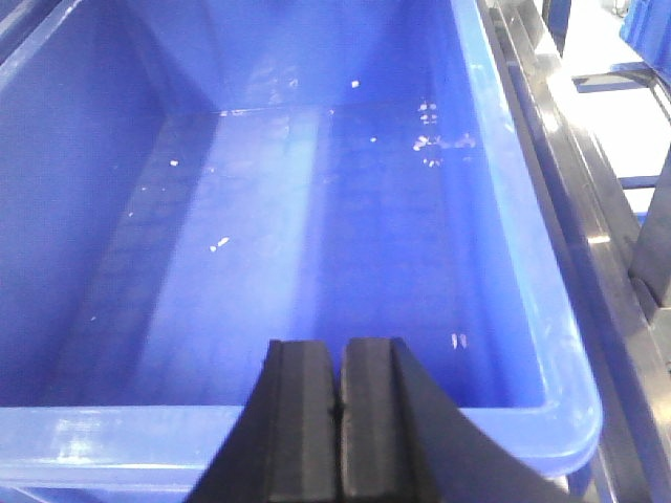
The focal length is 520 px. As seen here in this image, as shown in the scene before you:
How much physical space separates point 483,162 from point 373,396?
0.674 ft

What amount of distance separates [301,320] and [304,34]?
31.5 cm

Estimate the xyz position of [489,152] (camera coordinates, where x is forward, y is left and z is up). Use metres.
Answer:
(0.266, -0.079, 0.041)

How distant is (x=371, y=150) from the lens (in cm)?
54.7

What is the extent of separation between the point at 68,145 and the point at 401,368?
42.7 centimetres

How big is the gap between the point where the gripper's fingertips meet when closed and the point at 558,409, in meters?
0.097

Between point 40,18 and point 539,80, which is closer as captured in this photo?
point 40,18

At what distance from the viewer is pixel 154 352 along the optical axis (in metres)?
0.405

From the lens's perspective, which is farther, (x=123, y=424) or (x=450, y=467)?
(x=123, y=424)

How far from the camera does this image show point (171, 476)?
0.177 metres

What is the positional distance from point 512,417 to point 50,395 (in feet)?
1.152

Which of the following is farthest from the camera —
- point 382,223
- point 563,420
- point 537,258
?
point 382,223

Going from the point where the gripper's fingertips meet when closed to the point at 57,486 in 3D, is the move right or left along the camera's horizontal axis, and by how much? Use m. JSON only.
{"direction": "left", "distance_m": 0.101}

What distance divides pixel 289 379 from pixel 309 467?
0.86 inches

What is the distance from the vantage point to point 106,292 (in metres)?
0.450

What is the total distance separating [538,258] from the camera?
21.6 centimetres

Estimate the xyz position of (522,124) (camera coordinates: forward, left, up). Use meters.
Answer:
(0.540, -0.194, 0.113)

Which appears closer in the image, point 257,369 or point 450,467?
point 450,467

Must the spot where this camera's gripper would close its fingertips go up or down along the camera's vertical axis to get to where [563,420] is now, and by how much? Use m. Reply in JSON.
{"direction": "down", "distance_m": 0.032}

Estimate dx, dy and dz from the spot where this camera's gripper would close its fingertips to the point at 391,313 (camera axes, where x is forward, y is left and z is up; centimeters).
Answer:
(28.4, -4.4, -3.3)

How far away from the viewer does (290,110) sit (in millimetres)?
610

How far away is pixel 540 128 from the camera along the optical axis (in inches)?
20.44

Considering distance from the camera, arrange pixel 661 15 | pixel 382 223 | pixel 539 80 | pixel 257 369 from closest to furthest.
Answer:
pixel 257 369, pixel 382 223, pixel 539 80, pixel 661 15

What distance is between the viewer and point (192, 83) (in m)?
0.595

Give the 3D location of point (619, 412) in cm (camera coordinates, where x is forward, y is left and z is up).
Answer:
(34.4, -18.7, -11.9)

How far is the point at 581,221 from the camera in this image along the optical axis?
0.426 metres

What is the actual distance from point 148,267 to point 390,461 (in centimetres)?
42.1
